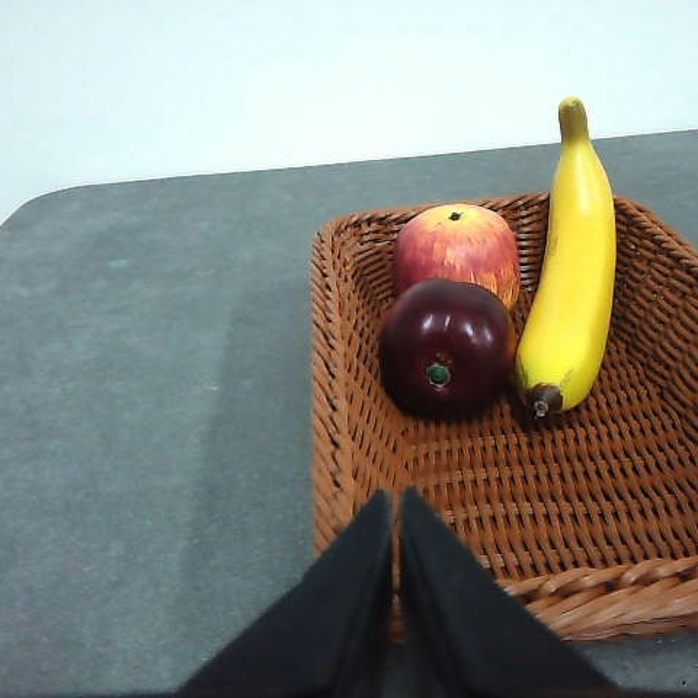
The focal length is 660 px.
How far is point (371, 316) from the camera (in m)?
0.375
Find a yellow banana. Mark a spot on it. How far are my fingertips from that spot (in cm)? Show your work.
Where the fingertips would meet: at (401, 508), depth ≈ 12.3 cm
Yellow banana: at (562, 348), depth ≈ 29.6 cm
Forward = object depth − fingertip depth = 29.6 − 12.3 = 17.3 cm
Right of the fingertips ≈ 7.3 cm
Down from the fingertips ≈ -3.0 cm
Straight-line distance = √(forward² + right² + down²) = √(17.3² + 7.3² + (-3.0)²) = 19.0 cm
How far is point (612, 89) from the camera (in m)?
0.706
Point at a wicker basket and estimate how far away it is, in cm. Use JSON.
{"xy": [678, 502], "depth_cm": 26.8}
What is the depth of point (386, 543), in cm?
10.0
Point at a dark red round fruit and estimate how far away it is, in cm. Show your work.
Position in the image: (448, 342)
Opposite edges: (436, 417), (457, 280)
Size in the image = √((457 − 436)² + (417 − 280)²) = 139 px
Actual size ≈ 6.4 cm
Depth = focal length × actual size ÷ size in the image = 660 × 6.4 ÷ 139 = 30.4 cm
